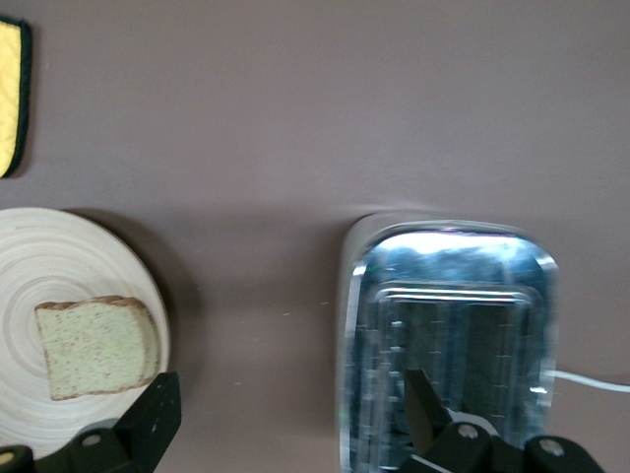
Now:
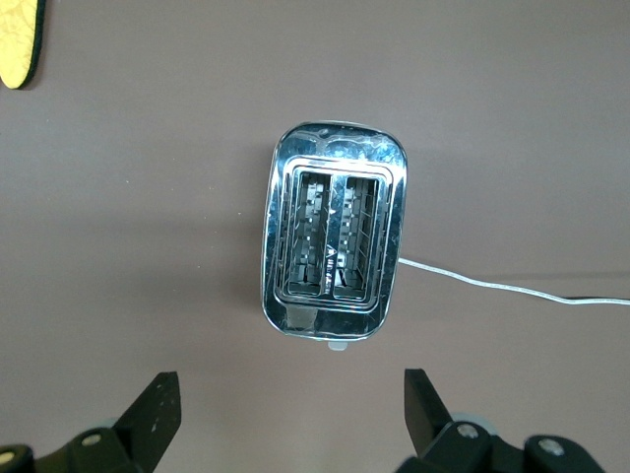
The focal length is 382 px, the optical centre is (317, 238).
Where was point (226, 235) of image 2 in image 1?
[272, 340]
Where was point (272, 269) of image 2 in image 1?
[359, 443]
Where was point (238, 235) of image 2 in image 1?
[287, 340]
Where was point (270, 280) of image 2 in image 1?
[355, 454]
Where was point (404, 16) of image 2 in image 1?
[488, 46]
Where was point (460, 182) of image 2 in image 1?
[573, 255]
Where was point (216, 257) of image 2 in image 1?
[259, 369]
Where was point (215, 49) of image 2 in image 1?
[243, 109]
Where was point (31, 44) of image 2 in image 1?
[15, 123]
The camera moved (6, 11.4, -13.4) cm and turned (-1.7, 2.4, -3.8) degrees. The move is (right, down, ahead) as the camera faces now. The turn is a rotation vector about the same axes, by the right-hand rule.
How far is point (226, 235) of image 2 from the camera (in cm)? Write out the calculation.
Match in image 1: (272, 340)
Lens distortion: small
With the camera's turn undone = (272, 340) rotated by (1.7, -2.4, 3.8) degrees = (250, 325)
Shift in y = 325 − 235 = 90 px
Pixels from centre = 325 − 238 = 87 px
Depth = (focal length × move down − pixels from centre × move ahead) ÷ shift = (382 × 11.4 − 87 × (-13.4)) ÷ 90 = (4354.8 − (-1165.8)) ÷ 90 = 5520.6 ÷ 90 = 61.3 cm
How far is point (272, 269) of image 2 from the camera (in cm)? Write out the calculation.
Match in image 1: (359, 443)
Lens distortion: small
With the camera's turn undone = (359, 443) rotated by (1.7, -2.4, 3.8) degrees = (329, 430)
Shift in y = 430 − 269 = 161 px
Pixels from centre = 430 − 238 = 192 px
Depth = (focal length × move down − pixels from centre × move ahead) ÷ shift = (382 × 11.4 − 192 × (-13.4)) ÷ 161 = (4354.8 − (-2572.8)) ÷ 161 = 6927.6 ÷ 161 = 43.0 cm
